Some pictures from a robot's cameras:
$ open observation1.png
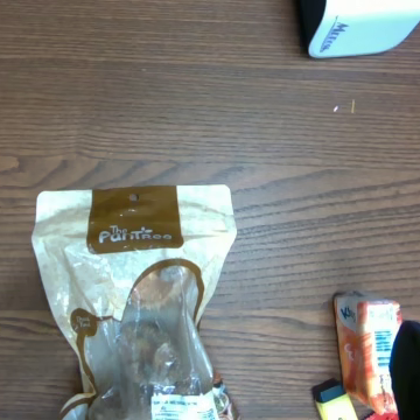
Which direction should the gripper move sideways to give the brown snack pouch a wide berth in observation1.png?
Right
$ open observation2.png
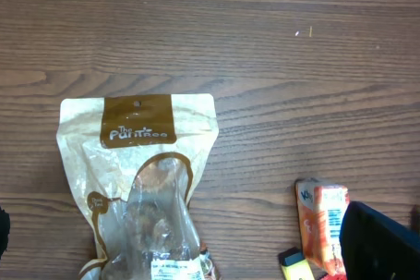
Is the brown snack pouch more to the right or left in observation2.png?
Left
